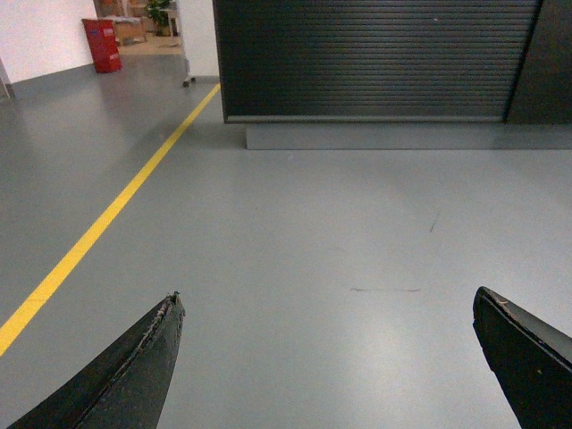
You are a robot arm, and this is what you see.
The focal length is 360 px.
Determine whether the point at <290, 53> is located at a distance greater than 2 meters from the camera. No
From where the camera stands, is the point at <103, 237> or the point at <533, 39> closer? The point at <103, 237>
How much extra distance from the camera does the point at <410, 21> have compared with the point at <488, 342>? 1.44 meters
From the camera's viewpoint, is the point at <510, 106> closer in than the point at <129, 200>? No
